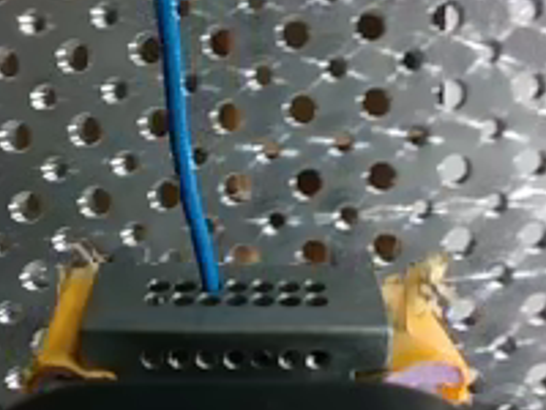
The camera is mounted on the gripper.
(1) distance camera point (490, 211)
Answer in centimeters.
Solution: Approximately 22.9 centimeters.
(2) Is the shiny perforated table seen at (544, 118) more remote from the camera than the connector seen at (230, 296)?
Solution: Yes.
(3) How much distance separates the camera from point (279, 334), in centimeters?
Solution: Approximately 11.1 centimeters.
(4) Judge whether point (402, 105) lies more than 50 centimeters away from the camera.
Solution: No.
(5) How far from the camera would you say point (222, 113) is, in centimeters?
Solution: Approximately 23.1 centimeters.
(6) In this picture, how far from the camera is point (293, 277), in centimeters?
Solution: Approximately 12.2 centimeters.
